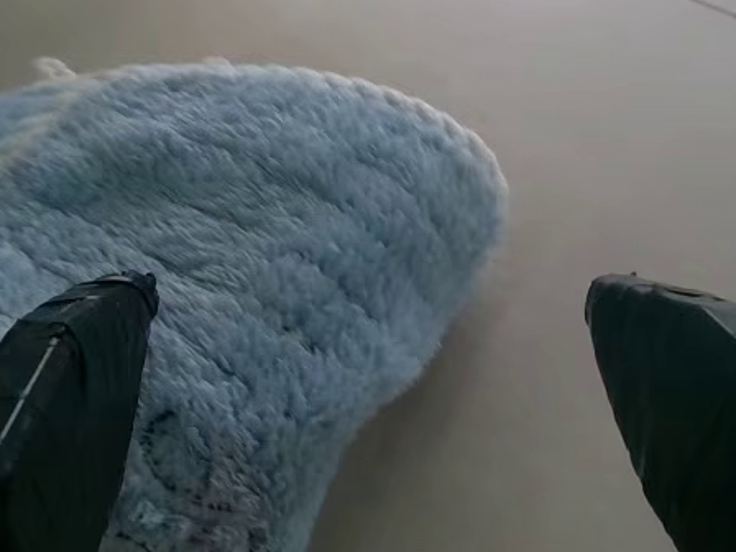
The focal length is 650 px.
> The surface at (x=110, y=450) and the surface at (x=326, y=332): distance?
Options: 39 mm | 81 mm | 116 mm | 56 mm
39 mm
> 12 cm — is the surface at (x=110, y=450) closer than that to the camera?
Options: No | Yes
Yes
